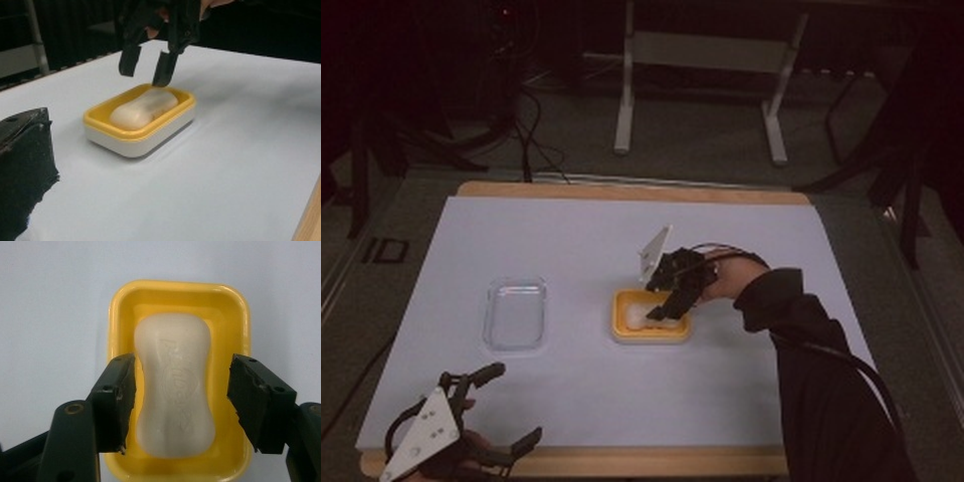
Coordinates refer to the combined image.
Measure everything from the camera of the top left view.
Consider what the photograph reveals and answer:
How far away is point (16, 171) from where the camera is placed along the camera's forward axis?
2.91 inches

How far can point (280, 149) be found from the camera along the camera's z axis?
0.325 m

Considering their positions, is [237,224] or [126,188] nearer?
[237,224]

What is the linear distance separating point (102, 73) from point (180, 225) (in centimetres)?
40.6

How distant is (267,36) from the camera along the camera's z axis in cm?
77.7

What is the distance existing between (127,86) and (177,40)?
0.717 feet

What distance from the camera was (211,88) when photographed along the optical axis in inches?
19.30

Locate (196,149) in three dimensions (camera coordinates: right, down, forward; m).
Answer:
(0.041, 0.033, 0.332)

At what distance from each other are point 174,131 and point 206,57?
0.349m

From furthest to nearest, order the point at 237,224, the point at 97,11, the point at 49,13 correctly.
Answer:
the point at 97,11
the point at 49,13
the point at 237,224

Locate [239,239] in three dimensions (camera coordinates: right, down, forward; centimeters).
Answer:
(6.2, 9.2, 22.4)

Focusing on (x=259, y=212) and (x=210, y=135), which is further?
(x=210, y=135)

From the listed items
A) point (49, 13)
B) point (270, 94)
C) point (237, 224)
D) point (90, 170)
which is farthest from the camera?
point (49, 13)

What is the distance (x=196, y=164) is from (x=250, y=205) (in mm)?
73

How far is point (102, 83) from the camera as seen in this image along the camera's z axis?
0.523 m

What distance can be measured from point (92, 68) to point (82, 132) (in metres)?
0.267

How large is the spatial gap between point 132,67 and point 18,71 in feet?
5.568

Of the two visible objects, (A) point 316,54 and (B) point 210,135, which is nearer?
(B) point 210,135

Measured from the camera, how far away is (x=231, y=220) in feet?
0.788

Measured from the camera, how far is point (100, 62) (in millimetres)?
642

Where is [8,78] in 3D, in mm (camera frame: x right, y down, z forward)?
(-1054, -290, 1996)

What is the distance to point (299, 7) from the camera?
0.337 meters

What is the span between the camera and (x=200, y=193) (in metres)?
0.268
